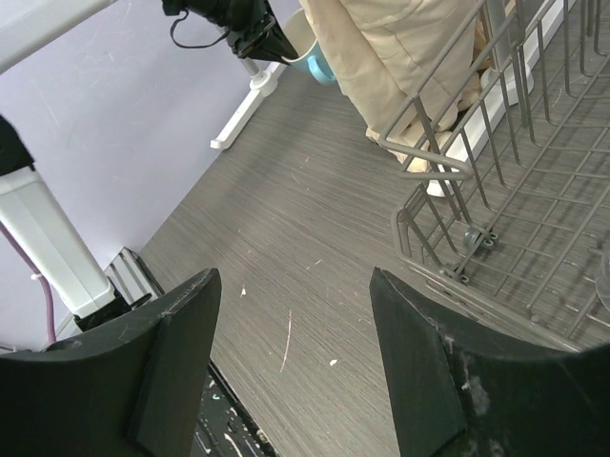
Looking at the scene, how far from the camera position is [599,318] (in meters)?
0.316

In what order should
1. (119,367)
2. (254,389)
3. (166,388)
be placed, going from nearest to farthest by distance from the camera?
1. (119,367)
2. (166,388)
3. (254,389)

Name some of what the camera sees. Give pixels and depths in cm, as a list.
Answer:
- table [294,287]: 51.5 cm

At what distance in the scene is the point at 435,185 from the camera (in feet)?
1.447

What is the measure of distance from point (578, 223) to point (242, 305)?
419 millimetres

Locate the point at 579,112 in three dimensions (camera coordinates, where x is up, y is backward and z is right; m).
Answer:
(0.135, -0.417, 0.316)

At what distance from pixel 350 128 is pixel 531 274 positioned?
0.361m

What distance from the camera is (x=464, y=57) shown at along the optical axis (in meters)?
0.367

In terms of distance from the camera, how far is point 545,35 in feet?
1.534

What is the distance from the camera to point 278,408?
436 millimetres

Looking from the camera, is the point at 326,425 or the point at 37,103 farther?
the point at 37,103

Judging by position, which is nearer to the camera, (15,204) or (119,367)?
(119,367)

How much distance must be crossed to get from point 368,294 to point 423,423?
1.192 feet

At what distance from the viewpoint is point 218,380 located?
504 millimetres

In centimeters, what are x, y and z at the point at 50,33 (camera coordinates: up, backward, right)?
(19.7, -36.6, -24.7)

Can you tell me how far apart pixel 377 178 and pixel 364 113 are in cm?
14.6

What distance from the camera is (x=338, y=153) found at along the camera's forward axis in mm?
600

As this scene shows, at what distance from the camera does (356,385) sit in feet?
1.318
